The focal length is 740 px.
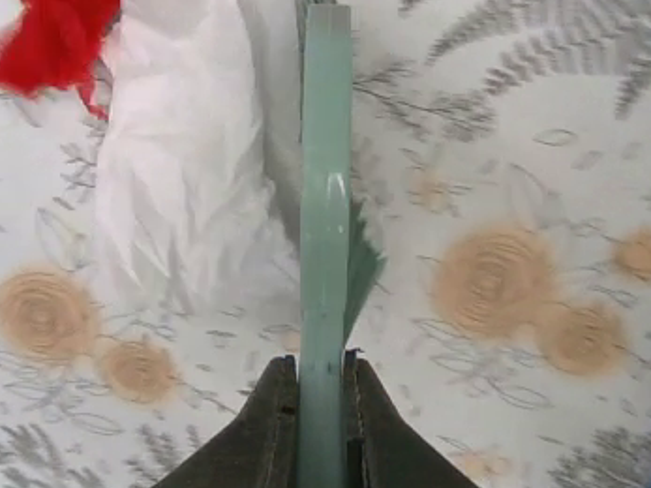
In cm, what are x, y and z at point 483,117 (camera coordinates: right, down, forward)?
(5.4, -4.3, 25.3)

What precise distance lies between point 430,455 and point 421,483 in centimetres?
1.0

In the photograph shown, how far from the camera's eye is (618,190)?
25.7 centimetres

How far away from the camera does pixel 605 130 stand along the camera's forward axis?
25.1cm

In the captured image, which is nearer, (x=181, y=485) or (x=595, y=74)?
(x=181, y=485)

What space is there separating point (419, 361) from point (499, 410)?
3.8 centimetres

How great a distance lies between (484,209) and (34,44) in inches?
6.33

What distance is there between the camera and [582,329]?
27.3 cm

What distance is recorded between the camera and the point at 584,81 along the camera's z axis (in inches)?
9.71

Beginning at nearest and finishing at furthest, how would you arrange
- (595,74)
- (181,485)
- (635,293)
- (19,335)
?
(181,485) < (595,74) < (635,293) < (19,335)

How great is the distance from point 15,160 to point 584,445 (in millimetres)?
243

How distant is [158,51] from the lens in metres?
0.210

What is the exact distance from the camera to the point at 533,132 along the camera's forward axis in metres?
0.253

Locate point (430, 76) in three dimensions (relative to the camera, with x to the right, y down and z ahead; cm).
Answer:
(3.5, -5.6, 25.0)

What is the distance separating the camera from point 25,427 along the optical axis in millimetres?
304

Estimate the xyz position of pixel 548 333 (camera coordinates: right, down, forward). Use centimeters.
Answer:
(8.4, 3.4, 27.5)

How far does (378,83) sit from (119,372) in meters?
0.151

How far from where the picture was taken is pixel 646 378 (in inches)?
10.93

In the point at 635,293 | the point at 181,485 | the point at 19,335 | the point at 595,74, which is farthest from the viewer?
the point at 19,335

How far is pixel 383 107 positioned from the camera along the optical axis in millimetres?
254

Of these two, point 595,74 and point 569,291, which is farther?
point 569,291

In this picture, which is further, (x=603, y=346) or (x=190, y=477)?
(x=603, y=346)

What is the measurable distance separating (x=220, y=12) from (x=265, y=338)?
0.127 m
